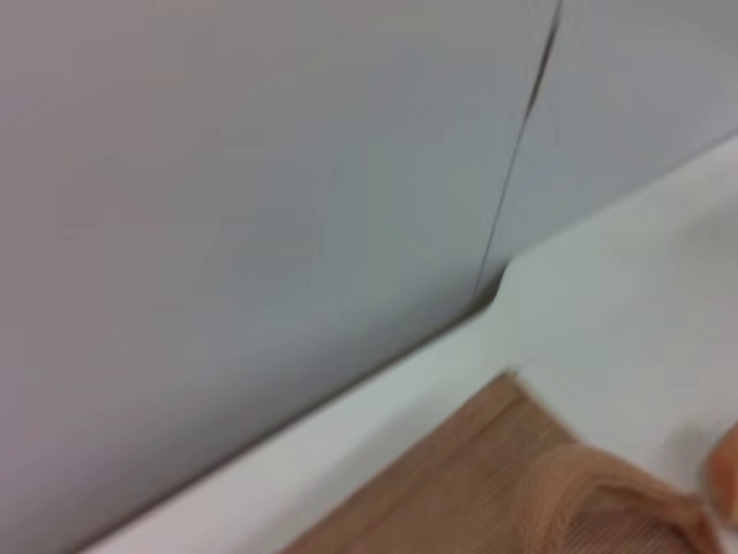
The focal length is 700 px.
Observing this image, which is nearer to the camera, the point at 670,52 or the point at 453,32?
the point at 453,32

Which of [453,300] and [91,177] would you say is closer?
[91,177]

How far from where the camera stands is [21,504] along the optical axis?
299 millimetres

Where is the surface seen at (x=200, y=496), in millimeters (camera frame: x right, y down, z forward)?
(-70, 94, 306)

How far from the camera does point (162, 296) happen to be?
274 mm

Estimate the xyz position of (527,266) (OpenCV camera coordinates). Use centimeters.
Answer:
(10.0, -0.8, 42.4)

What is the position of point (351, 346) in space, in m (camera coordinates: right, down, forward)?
(-0.006, 0.038, 0.395)

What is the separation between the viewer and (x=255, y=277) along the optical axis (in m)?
0.305

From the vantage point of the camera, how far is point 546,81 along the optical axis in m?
0.352

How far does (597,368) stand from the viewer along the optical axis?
37.1 centimetres

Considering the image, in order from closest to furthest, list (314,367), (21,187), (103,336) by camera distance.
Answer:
1. (21,187)
2. (103,336)
3. (314,367)

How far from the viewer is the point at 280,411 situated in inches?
15.29

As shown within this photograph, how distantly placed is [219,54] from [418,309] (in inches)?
8.98

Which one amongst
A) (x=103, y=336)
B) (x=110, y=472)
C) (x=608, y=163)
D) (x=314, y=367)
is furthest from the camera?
(x=608, y=163)

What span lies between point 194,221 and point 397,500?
135 mm

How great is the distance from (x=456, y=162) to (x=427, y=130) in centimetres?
3.7

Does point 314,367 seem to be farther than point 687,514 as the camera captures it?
Yes

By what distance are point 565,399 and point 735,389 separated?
3.66 inches

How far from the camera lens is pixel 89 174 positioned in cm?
22.1

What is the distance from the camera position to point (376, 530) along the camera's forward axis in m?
0.275

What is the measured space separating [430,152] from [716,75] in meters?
0.270

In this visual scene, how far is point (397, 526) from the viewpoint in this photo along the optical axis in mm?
277

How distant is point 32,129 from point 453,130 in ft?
0.620
